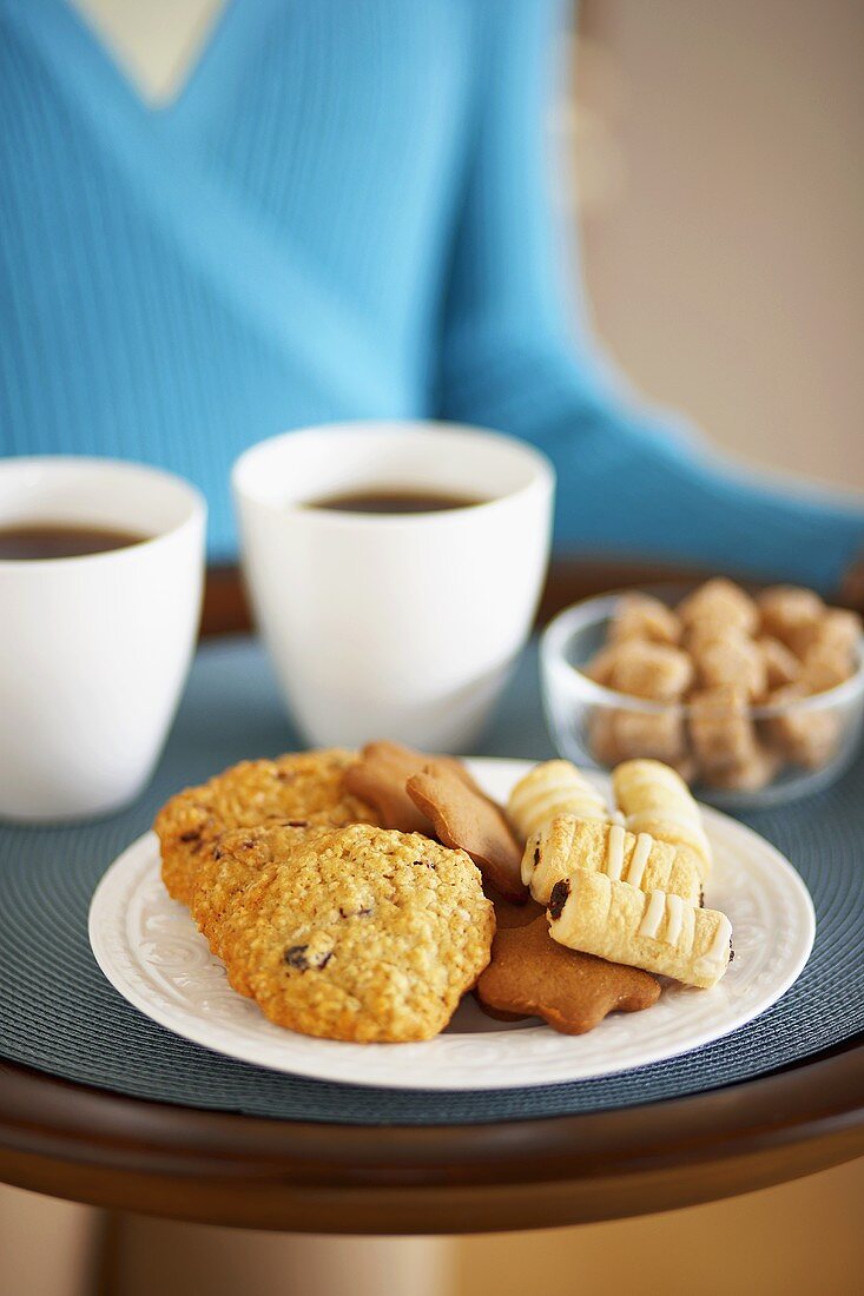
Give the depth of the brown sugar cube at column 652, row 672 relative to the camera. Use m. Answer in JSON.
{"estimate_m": 0.679}
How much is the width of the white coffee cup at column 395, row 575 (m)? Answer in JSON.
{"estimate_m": 0.096}
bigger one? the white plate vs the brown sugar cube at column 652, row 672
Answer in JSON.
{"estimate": "white plate"}
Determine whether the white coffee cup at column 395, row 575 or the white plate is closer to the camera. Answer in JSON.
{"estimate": "white plate"}
